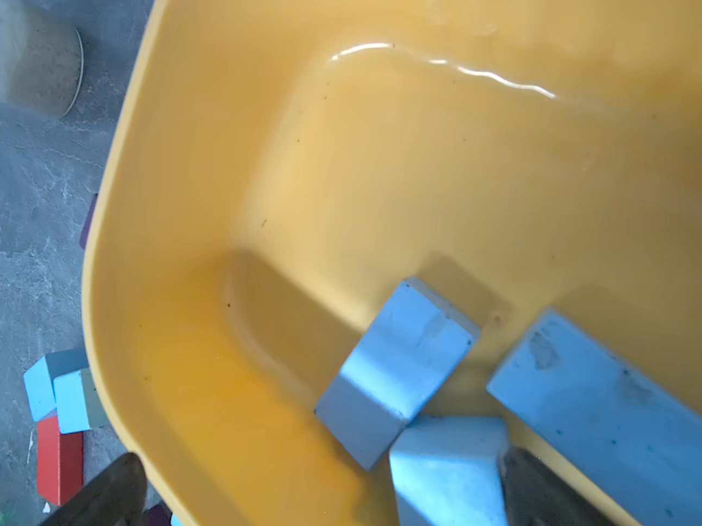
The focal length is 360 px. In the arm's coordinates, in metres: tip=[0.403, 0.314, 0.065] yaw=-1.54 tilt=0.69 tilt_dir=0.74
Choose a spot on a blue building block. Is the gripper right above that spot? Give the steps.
Blue building block: pixel (694, 487)
Spot straight below the gripper: (374, 419)
Gap right in the image ≈ 0.082 m
Gap up in the image ≈ 0.001 m
Image right, in the arm's axes = (cos(yaw), sin(yaw)) = (cos(-1.54), sin(-1.54)) = (0.031, -1.000)
Image up, in the arm's axes = (-sin(yaw), cos(yaw)) = (1.000, 0.031)
Move = gap right * image right + gap up * image up = 0.082 * (0.031, -1.000) + 0.001 * (1.000, 0.031) = (0.004, -0.082) m
Target = tip + move = (0.403, 0.314) + (0.004, -0.082) = (0.407, 0.232) m
Distance to move = sqrt(0.004^2 + (-0.082)^2) = 0.082 m
Lined up (within 0.02 m)? 0.082 >= 0.02, so no
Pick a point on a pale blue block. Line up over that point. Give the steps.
Pale blue block: pixel (61, 363)
Spot straight below the gripper: (374, 419)
Gap right in the image ≈ -0.196 m
Gap up in the image ≈ -0.003 m
Image right, in the arm's axes = (cos(yaw), sin(yaw)) = (cos(-1.54), sin(-1.54)) = (0.031, -1.000)
Image up, in the arm's axes = (-sin(yaw), cos(yaw)) = (1.000, 0.031)
Move = gap right * image right + gap up * image up = -0.196 * (0.031, -1.000) + (-0.003) * (1.000, 0.031) = (-0.009, 0.196) m
Target = tip + move = (0.403, 0.314) + (-0.009, 0.196) = (0.394, 0.510) m
Distance to move = sqrt((-0.009)^2 + 0.196^2) = 0.196 m
Lined up already (within 0.02 m)? 0.196 >= 0.02, so no
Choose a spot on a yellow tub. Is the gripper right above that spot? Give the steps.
Yellow tub: pixel (538, 121)
Spot straight below the gripper: (374, 419)
Gap right in the image ≈ 0.052 m
Gap up in the image ≈ 0.092 m
Image right, in the arm's axes = (cos(yaw), sin(yaw)) = (cos(-1.54), sin(-1.54)) = (0.031, -1.000)
Image up, in the arm's axes = (-sin(yaw), cos(yaw)) = (1.000, 0.031)
Move = gap right * image right + gap up * image up = 0.052 * (0.031, -1.000) + 0.092 * (1.000, 0.031) = (0.094, -0.049) m
Target = tip + move = (0.403, 0.314) + (0.094, -0.049) = (0.497, 0.265) m
Distance to move = sqrt(0.094^2 + (-0.049)^2) = 0.106 m
Lined up (within 0.02 m)? 0.106 >= 0.02, so no
